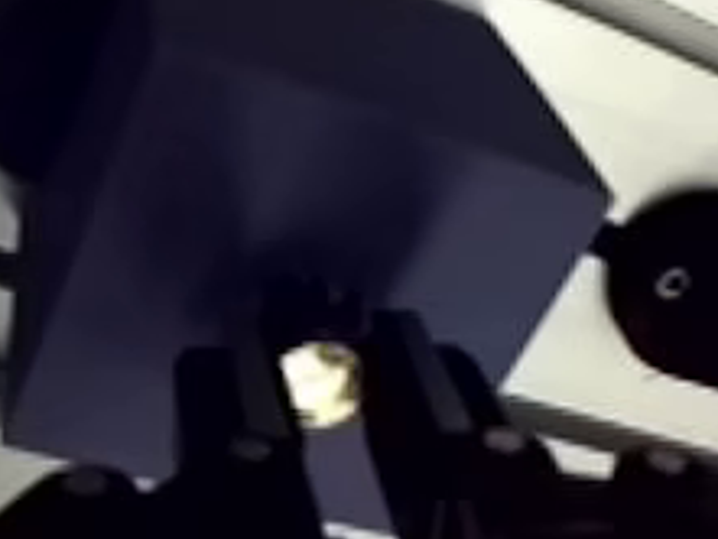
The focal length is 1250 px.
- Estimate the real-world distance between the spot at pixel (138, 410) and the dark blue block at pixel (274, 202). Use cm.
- 4 cm
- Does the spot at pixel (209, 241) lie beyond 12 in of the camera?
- no
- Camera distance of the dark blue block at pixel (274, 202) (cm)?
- 18 cm
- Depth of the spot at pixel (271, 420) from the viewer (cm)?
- 15 cm
